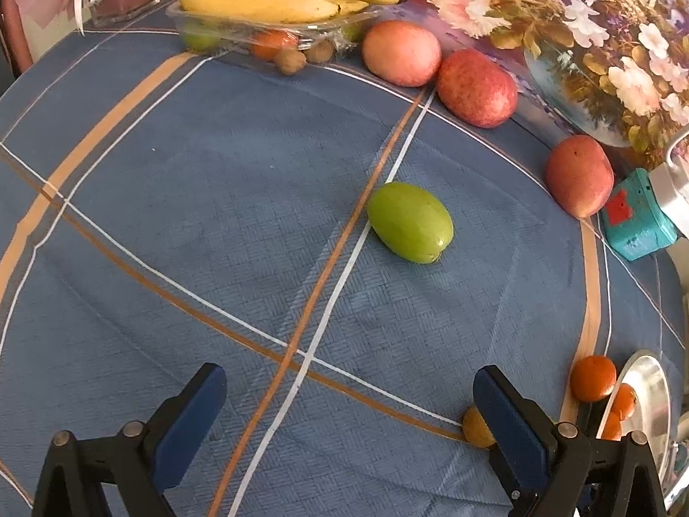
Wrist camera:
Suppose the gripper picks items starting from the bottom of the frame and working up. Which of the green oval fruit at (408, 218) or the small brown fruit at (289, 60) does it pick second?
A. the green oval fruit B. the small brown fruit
B
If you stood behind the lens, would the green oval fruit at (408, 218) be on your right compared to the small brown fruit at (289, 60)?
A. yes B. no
A
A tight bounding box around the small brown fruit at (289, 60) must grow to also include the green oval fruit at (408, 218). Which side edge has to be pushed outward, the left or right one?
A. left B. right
B
